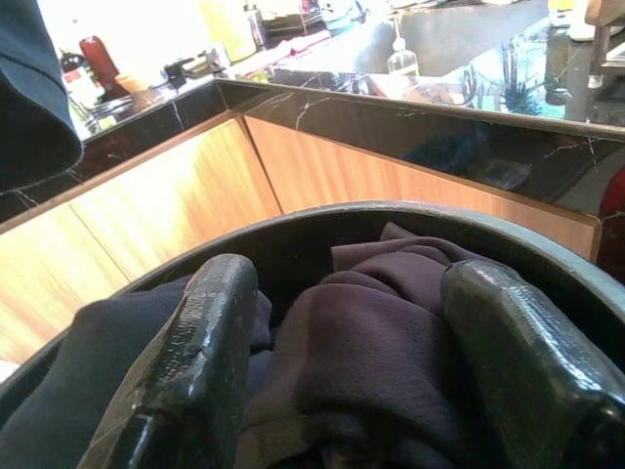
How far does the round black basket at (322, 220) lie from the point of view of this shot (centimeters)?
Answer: 22.2
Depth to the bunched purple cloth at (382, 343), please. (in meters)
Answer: 0.094
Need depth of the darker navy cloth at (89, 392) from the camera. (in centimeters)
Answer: 15.5
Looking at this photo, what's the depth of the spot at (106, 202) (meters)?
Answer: 0.978
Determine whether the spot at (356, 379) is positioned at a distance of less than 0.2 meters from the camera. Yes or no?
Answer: Yes
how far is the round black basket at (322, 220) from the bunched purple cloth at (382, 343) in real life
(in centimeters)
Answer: 13.2
